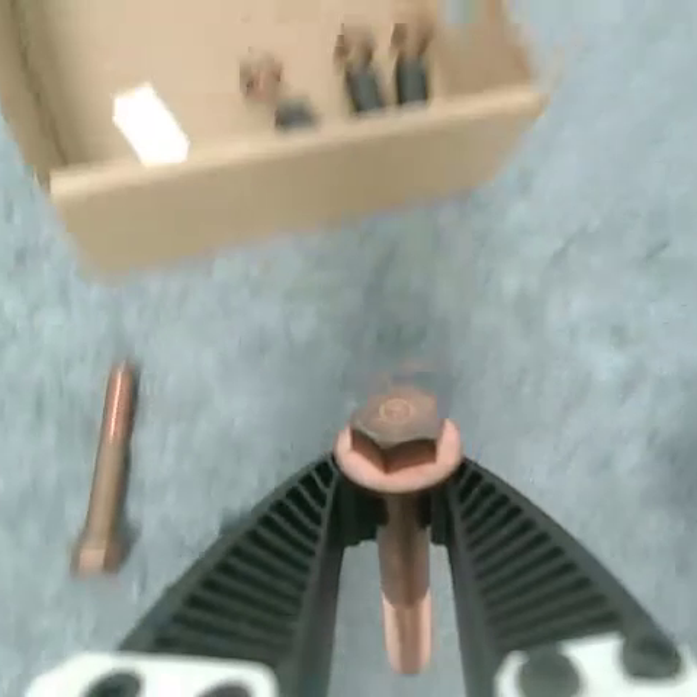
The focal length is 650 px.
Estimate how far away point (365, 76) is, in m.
0.313
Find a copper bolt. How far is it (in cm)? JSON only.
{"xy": [99, 551], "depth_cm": 22.5}
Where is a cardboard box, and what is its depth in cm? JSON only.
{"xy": [67, 57], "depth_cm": 29.0}
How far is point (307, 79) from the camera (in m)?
0.320
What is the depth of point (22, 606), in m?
0.228
